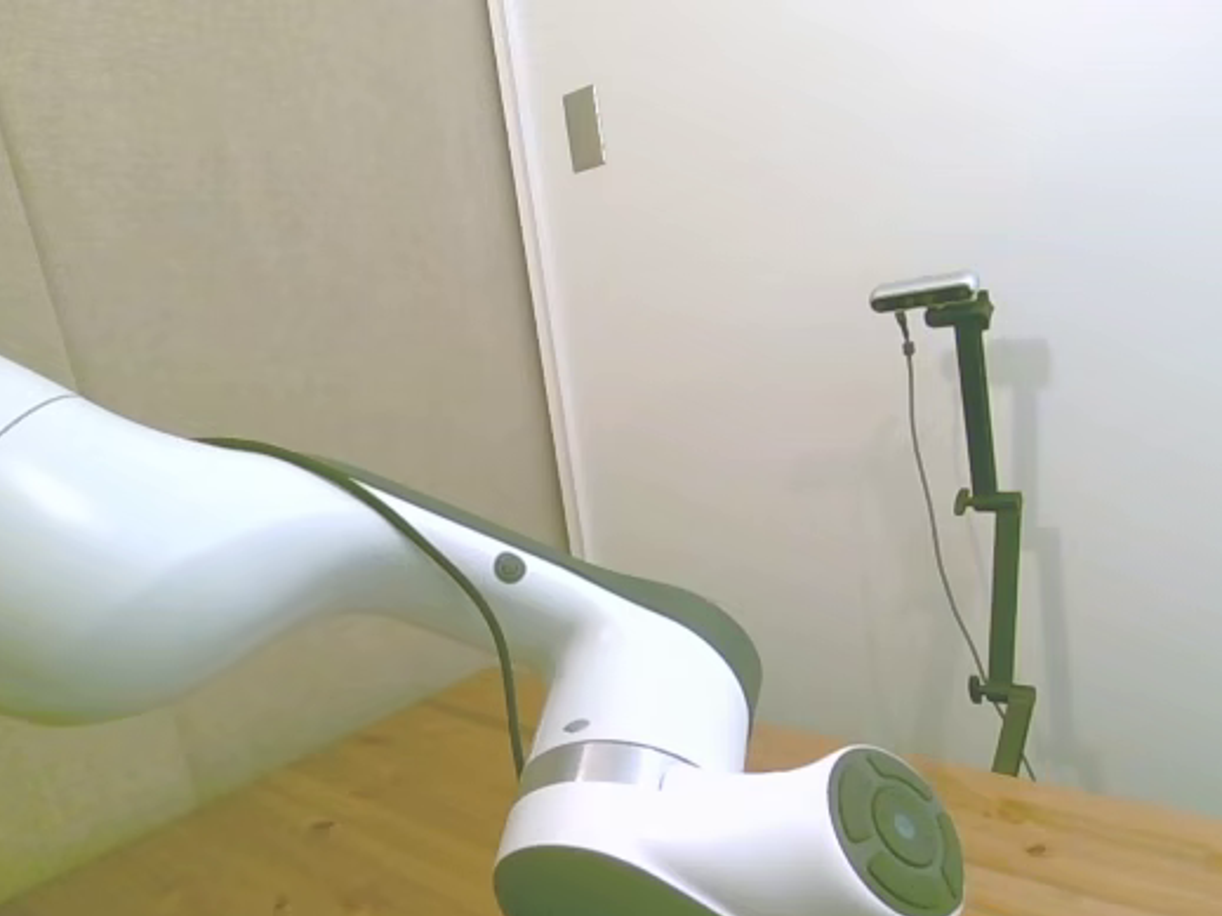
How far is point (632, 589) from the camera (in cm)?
42.6
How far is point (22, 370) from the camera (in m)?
0.315
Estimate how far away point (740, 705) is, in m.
0.411
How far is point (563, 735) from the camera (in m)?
0.377
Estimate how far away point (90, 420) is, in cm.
30.7
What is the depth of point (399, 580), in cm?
39.5
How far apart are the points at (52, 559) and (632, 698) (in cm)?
21.1
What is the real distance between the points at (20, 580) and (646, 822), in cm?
21.8
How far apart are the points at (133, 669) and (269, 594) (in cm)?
5.2
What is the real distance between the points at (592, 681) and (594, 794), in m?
0.060
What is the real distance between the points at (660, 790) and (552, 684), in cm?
9.4
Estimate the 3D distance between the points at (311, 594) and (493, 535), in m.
0.082
